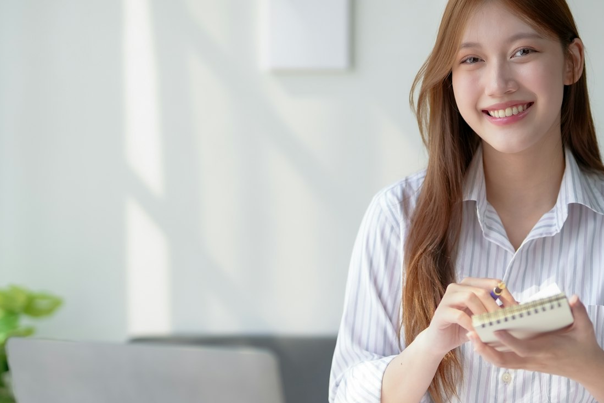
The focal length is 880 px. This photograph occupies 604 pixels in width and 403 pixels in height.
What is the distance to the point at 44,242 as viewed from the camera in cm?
274

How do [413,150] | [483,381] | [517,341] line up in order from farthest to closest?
[413,150]
[483,381]
[517,341]

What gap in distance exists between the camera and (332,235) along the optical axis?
2654 mm

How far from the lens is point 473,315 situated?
1.13 meters

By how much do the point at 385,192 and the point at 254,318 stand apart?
3.95 ft

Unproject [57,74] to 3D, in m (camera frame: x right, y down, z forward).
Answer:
(-0.73, -0.38, 2.73)

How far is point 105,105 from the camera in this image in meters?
2.72

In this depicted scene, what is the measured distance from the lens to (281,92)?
266 cm

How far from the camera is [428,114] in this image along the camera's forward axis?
1585mm

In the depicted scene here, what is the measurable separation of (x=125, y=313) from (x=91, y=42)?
822 millimetres

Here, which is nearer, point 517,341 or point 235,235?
point 517,341

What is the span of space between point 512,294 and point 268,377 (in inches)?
31.0

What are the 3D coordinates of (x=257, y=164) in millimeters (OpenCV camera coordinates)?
(-132, -110, 2675)

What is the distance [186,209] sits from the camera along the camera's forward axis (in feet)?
8.85

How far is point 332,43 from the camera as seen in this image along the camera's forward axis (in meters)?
2.62

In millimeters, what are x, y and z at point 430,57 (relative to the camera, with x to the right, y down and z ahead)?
(223, -248, 1515)

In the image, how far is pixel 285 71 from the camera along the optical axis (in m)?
2.65

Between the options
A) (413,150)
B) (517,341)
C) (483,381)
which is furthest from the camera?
(413,150)

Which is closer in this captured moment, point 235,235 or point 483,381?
point 483,381

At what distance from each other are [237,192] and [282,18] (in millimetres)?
534

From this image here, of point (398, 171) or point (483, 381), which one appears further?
point (398, 171)

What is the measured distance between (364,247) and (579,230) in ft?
1.19

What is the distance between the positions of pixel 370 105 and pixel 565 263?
1289mm
